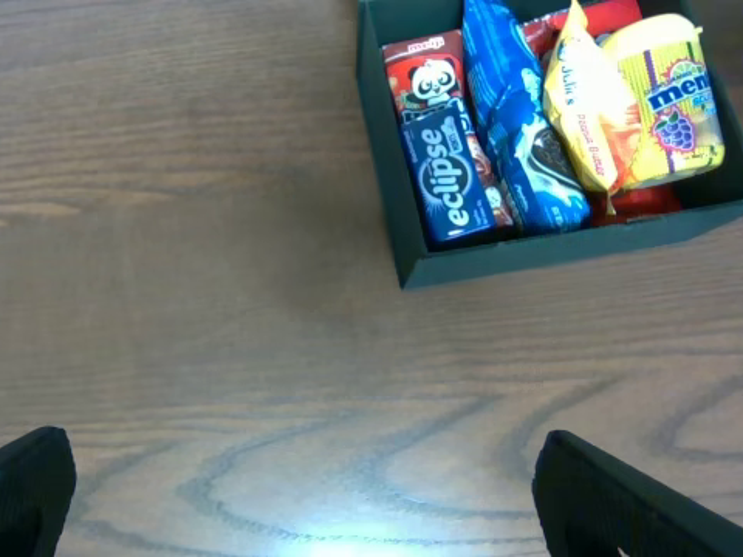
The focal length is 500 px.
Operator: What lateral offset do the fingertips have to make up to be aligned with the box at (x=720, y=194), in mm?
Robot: Right 258 mm
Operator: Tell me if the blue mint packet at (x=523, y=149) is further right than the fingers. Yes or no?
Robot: Yes
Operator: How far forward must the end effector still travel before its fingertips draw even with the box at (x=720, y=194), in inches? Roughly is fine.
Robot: 9 in
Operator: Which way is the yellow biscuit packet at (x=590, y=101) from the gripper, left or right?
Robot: Right
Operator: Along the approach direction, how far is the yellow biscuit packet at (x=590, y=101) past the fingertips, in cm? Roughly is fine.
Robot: 23 cm
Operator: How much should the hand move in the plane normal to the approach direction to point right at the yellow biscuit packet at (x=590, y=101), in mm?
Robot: Right 168 mm and up 38 mm
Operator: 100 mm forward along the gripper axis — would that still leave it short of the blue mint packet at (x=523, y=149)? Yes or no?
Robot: Yes
